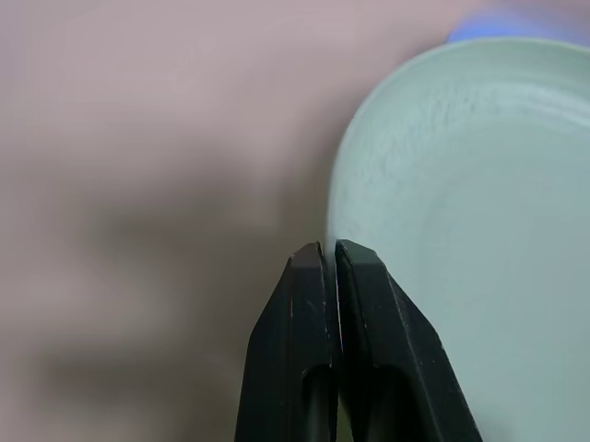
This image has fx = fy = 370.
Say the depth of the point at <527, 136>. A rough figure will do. Around 6 in.
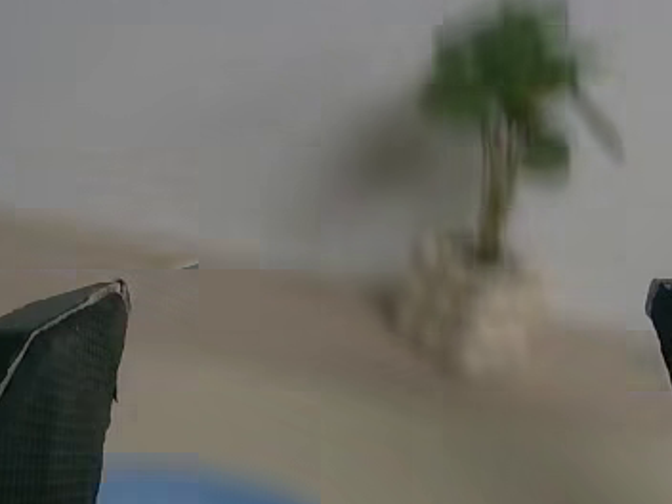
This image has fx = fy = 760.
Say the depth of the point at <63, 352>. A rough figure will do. Around 3 in.
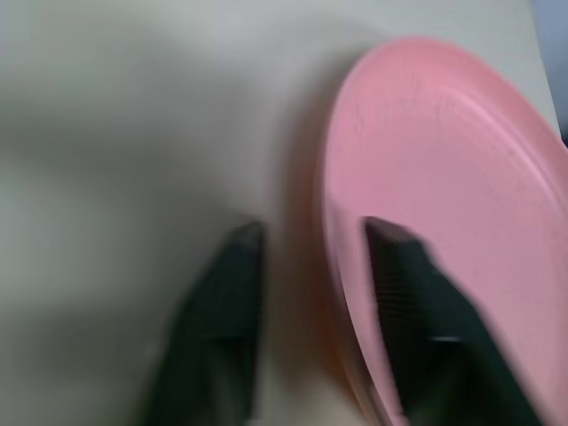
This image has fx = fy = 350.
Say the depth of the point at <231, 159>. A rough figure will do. Around 4 in.
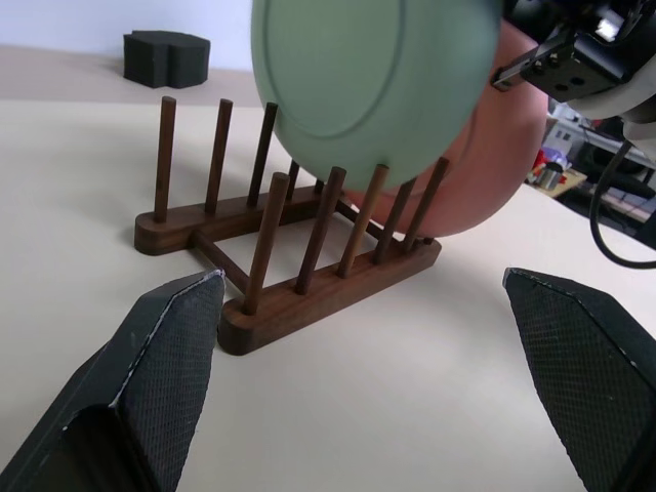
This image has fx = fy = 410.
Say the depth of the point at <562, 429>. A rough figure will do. Around 3 in.
